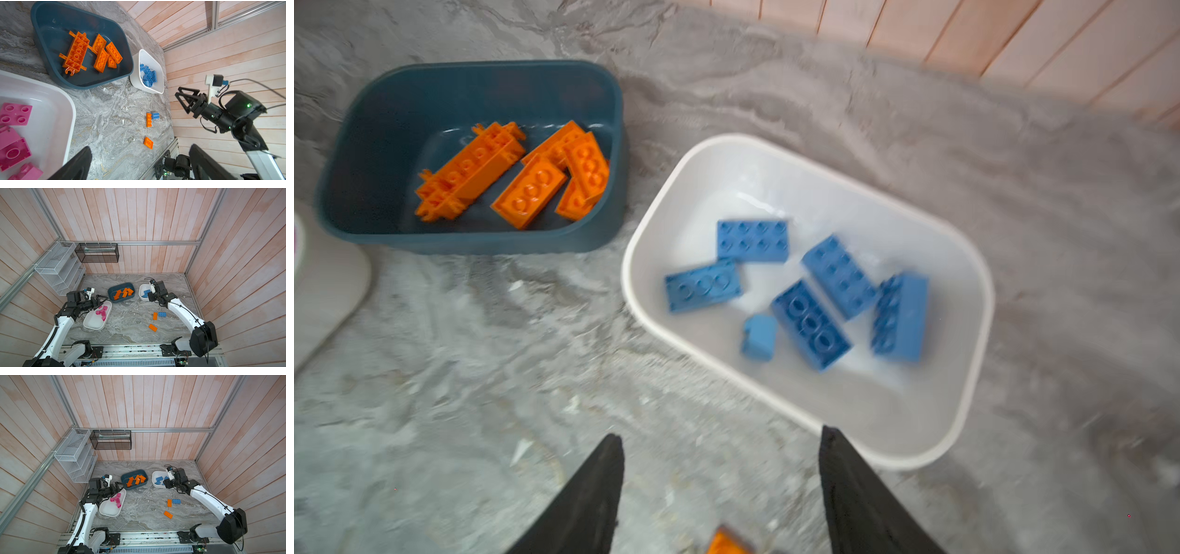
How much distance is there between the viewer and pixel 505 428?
0.249m

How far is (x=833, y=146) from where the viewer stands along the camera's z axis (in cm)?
33.2

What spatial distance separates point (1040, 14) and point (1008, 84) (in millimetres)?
57

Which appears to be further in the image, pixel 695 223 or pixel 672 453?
pixel 695 223

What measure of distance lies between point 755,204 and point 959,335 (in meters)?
0.188

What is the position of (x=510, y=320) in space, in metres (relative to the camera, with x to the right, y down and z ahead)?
(-0.206, 0.037, 0.272)

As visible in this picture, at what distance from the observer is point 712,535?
23.6cm

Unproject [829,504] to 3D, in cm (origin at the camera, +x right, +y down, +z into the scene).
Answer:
(2.6, 6.0, 9.2)

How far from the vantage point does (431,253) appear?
0.275 meters

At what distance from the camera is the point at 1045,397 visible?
27.2cm

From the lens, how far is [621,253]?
0.958 ft

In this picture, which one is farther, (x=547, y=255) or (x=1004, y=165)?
(x=1004, y=165)

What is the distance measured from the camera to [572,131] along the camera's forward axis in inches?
12.30

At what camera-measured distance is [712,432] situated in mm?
255

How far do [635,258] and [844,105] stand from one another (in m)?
0.281

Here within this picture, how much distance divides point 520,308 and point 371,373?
0.441 ft

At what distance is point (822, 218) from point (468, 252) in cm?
32.4

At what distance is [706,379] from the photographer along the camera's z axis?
0.870 ft

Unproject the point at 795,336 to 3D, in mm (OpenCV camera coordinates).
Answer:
(45, 44, 253)

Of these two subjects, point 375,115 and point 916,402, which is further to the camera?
point 375,115

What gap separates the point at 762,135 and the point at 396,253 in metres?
0.383
